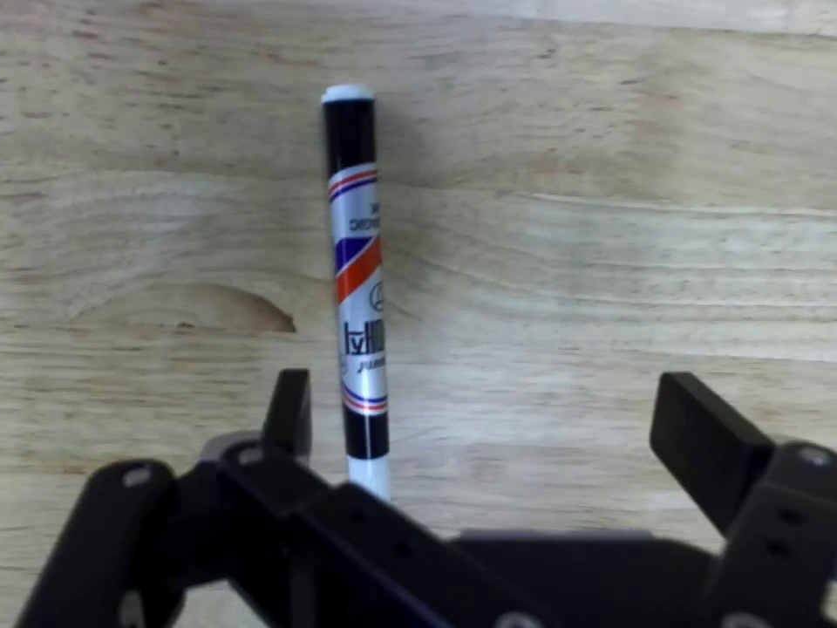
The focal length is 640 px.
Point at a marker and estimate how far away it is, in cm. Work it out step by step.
Position in the image: (358, 279)
Edge pixels: (335, 293), (382, 290)
Apparent size = √((382 − 335)² + (293 − 290)²) = 47 px
Real size ≈ 1.5 cm
Depth = focal length × real size / apparent size = 640 × 1.5 / 47 = 20.4 cm
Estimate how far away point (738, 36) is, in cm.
19.5
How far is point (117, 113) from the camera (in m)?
0.203
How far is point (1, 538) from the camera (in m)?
0.239
